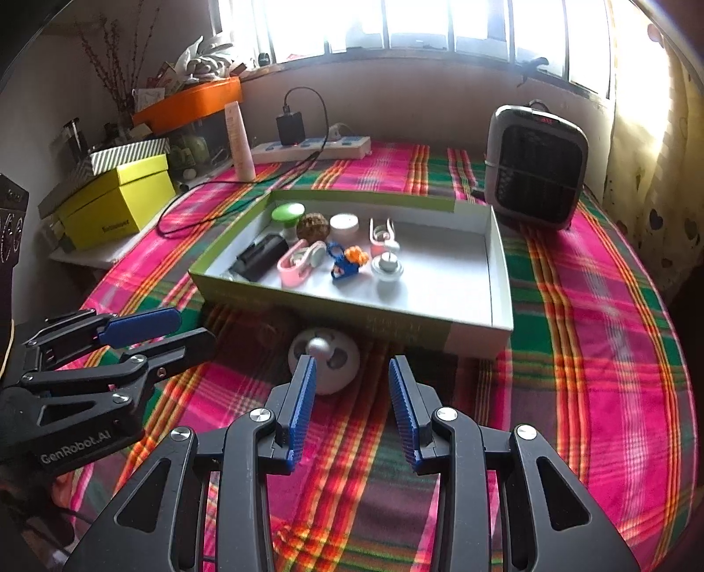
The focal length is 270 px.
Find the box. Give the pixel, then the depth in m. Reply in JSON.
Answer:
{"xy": [396, 326], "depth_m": 0.159}

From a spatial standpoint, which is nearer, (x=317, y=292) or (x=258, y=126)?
(x=317, y=292)

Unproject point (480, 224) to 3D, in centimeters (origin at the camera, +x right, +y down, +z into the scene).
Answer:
(12.8, -6.9, 23.9)

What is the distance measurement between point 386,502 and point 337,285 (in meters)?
0.16

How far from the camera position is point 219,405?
154 mm

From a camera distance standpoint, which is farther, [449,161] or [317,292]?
[449,161]

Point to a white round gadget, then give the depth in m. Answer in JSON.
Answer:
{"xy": [326, 359], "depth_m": 0.152}

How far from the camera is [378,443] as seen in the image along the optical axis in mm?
133

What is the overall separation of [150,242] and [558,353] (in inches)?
19.78

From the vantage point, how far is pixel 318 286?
0.22 m

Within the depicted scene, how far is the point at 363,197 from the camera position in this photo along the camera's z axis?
26.1 centimetres

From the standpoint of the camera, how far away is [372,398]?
0.15 meters

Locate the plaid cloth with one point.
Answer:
(594, 374)

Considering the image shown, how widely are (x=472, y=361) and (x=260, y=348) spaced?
14.6 centimetres

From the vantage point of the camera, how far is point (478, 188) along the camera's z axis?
1.073ft

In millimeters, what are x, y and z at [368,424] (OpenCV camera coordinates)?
(10, 74, 141)

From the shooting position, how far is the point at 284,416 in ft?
0.26

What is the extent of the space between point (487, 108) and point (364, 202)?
1.438ft

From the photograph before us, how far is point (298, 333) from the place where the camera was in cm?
17.3

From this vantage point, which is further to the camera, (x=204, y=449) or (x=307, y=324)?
(x=307, y=324)
